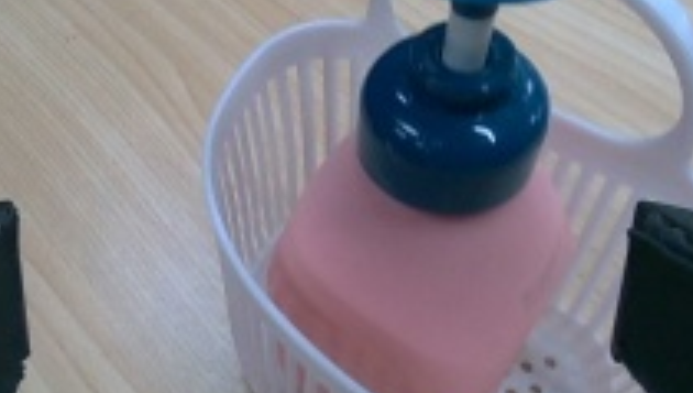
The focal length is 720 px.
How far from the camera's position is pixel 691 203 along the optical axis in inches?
7.26

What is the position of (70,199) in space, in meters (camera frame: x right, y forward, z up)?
(-0.115, 0.288, -0.001)

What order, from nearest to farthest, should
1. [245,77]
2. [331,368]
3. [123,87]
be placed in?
[331,368] < [245,77] < [123,87]

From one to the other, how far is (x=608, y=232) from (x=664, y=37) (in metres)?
0.069

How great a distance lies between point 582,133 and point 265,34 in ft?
0.649

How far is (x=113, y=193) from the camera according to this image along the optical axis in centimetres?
29.1

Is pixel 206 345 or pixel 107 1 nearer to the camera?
pixel 206 345

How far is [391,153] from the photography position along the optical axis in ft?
0.473

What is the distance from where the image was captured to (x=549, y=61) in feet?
1.130

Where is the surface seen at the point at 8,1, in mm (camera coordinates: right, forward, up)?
(-181, 363, 104)

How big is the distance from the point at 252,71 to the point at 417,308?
85mm

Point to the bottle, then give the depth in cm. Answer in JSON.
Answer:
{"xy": [427, 279], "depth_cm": 15.9}

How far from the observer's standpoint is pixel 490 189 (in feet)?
0.479

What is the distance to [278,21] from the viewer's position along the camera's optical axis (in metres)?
0.355

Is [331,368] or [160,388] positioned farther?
[160,388]

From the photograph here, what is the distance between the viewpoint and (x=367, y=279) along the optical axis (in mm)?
164

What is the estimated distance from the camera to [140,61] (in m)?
0.337

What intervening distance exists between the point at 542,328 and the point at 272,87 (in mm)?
125
